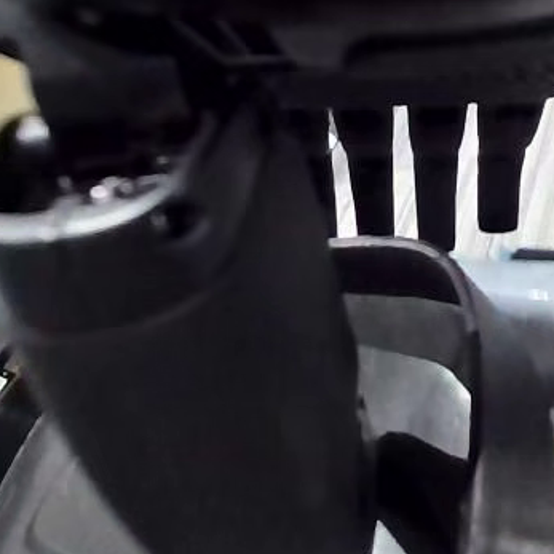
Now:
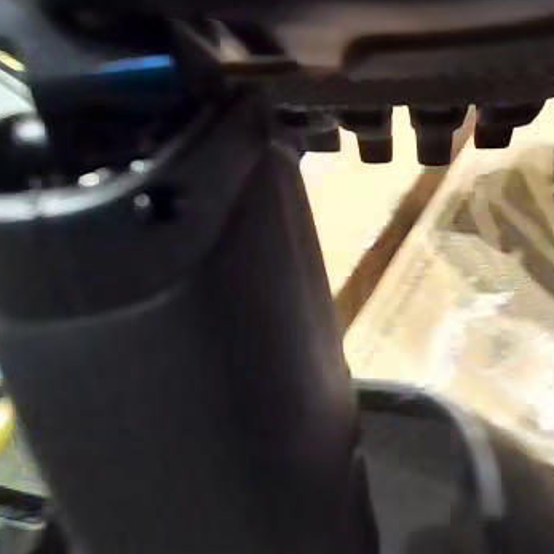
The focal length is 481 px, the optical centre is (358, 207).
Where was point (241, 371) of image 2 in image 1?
on the gripper
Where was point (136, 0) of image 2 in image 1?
on the gripper
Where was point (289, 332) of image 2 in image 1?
on the gripper
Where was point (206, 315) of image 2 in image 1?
on the gripper
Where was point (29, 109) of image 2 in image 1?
on the gripper
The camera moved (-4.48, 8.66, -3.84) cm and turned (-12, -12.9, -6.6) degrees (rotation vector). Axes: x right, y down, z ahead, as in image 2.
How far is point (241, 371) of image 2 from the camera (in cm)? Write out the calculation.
In image 1: it moves with the camera, so can't triangulate
Depth by eye ≈ 5.7 cm
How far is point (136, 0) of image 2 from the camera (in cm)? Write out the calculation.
In image 1: it moves with the camera, so can't triangulate
Depth by eye ≈ 5.2 cm
